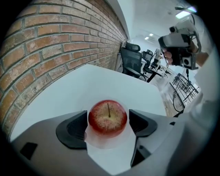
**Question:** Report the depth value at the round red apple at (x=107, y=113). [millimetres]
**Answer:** 64

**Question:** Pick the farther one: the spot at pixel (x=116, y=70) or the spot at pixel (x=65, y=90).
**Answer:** spot at pixel (x=116, y=70)

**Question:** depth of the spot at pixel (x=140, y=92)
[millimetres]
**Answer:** 234

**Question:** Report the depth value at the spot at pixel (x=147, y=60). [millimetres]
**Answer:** 1815

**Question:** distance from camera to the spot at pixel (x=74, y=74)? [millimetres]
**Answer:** 278

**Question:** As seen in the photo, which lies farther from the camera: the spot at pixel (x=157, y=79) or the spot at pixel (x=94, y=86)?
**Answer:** spot at pixel (x=157, y=79)

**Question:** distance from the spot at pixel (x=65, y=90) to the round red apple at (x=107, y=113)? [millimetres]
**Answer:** 231

